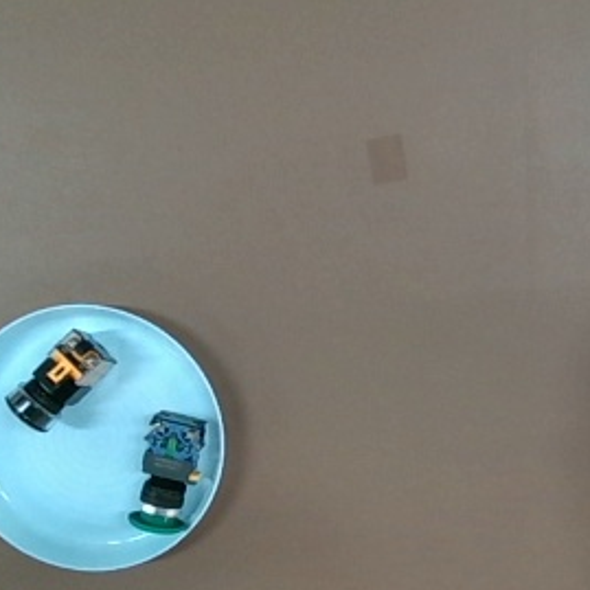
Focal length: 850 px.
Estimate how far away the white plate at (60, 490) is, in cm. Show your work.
Actual size ≈ 18.3 cm
Edges: (86, 305), (86, 569)
Size in pixels = 569 - 305 = 264 px
Distance = focal length * actual size / size in pixels = 850 * 18.3 / 264 = 58.9 cm
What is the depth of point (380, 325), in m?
0.582
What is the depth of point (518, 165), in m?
0.567
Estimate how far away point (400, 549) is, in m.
0.605
